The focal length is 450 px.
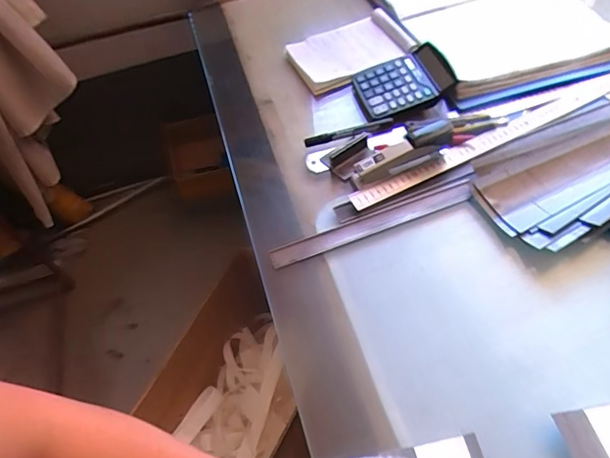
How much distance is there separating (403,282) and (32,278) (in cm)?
146.4

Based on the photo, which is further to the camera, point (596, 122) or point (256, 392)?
point (256, 392)

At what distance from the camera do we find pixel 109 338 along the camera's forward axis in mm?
1457

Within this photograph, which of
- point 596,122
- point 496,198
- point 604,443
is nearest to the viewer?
point 604,443

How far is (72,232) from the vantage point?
1602 mm

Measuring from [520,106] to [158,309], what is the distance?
47.68 inches

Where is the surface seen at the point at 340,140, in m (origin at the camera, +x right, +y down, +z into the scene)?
(0.057, -0.139, 0.707)

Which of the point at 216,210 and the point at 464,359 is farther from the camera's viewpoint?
the point at 216,210

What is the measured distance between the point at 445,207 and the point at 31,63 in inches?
44.43

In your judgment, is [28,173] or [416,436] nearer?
[416,436]

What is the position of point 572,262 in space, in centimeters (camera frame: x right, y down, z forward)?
(34.0, 4.3, 57.1)

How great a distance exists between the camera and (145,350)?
141.9 centimetres

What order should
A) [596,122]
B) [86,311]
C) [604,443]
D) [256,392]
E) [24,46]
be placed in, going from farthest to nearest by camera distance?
[86,311] → [24,46] → [256,392] → [596,122] → [604,443]

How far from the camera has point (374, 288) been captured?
563mm

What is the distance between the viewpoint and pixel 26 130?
1.248 m

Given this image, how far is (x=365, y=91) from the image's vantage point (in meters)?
0.774

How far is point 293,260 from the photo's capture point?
585 mm

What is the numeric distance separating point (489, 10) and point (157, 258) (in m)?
1.261

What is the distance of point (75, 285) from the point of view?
154.9cm

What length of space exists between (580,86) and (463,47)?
1.042ft

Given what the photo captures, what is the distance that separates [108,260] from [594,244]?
1.487 m

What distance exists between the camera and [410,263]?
22.50 inches

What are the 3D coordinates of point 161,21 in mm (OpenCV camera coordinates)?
(-445, -644, 1396)
